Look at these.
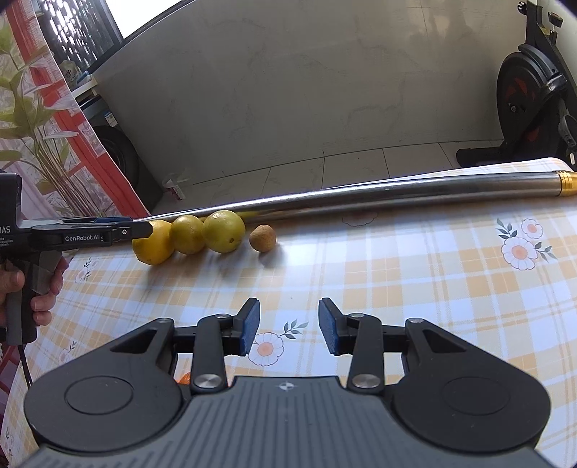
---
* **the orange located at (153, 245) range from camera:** 12 inches
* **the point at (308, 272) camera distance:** 10 inches
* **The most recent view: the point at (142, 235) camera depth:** 11 inches
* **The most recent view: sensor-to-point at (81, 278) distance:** 15 inches
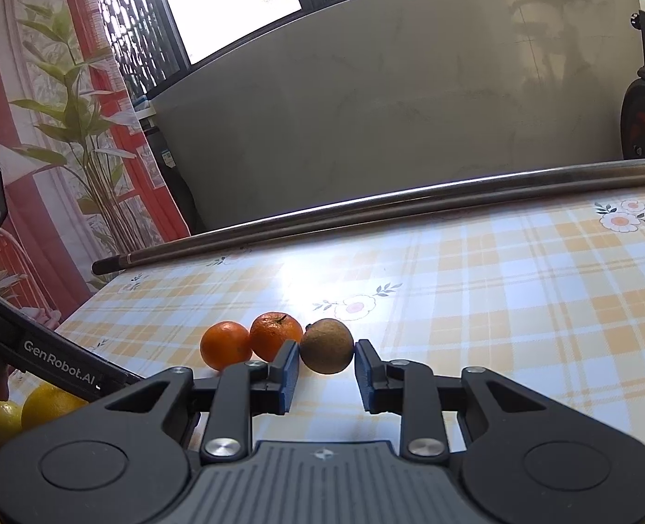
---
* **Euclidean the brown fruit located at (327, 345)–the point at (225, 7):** 70 inches
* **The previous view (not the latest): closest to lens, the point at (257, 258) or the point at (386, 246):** the point at (386, 246)
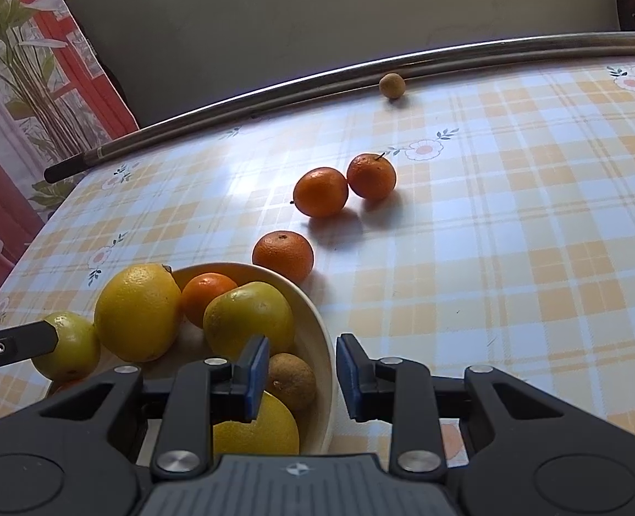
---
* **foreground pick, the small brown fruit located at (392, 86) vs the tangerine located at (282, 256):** the tangerine
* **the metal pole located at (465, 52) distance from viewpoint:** 15 inches
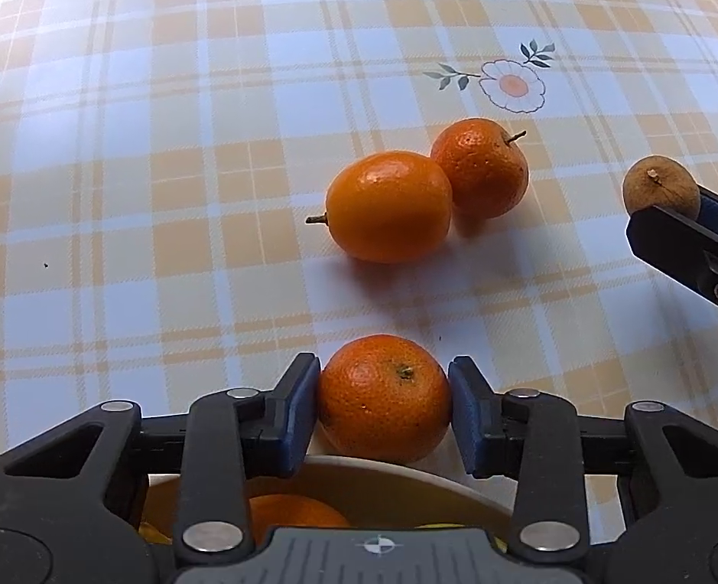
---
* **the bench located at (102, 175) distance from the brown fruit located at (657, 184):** 8 inches
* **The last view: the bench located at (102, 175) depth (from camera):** 7 inches
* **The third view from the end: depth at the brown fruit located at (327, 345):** 6 inches
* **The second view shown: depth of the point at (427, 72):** 43 inches
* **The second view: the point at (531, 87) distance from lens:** 38 inches
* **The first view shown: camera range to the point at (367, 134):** 47 inches
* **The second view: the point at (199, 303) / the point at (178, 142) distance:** 60 inches
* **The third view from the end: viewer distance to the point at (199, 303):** 14 inches
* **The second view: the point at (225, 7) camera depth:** 51 inches
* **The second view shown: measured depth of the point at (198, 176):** 65 inches
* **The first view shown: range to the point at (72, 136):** 26 inches
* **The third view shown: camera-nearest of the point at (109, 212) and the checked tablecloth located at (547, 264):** the checked tablecloth located at (547, 264)
